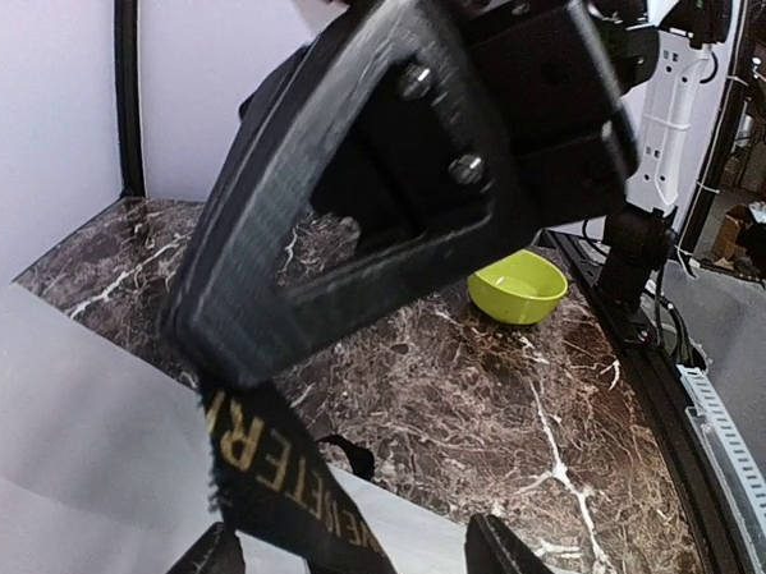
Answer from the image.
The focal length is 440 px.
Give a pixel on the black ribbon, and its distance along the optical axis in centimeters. (281, 474), 7.0 centimeters
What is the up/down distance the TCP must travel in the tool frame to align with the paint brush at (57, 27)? I don't see any paint brush in this image.
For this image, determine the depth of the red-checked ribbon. I don't see the red-checked ribbon anywhere in the frame.
